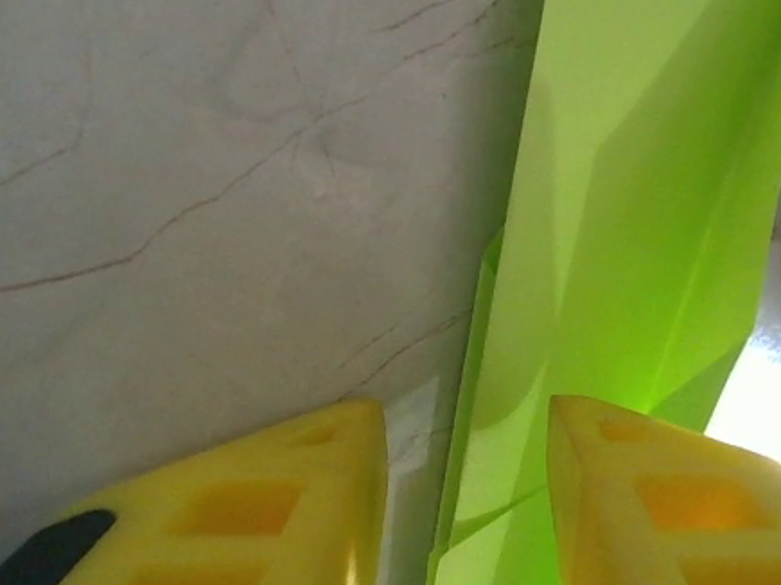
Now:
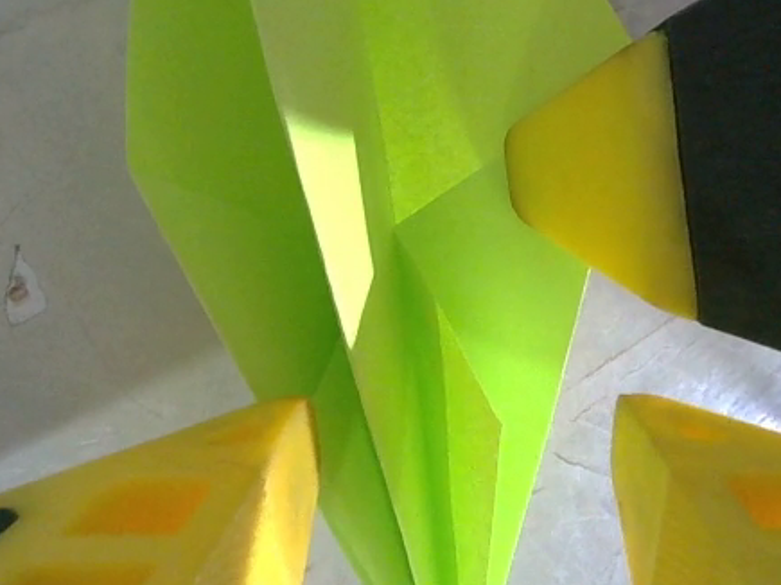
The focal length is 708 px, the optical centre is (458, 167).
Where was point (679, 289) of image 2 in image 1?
moved
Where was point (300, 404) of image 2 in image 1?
on the gripper
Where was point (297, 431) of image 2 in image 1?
on the gripper
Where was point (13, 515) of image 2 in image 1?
on the gripper
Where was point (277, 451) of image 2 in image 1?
on the gripper
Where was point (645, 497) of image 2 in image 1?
on the gripper
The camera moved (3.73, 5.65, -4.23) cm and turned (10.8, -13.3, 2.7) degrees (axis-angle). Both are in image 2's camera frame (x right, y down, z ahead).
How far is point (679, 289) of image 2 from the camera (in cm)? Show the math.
Same point in image 1: it moved, so can't triangulate
Depth by eye ≈ 8.5 cm
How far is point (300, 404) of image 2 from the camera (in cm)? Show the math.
Same point in image 1: it moves with the camera, so can't triangulate
Depth by eye ≈ 8.6 cm
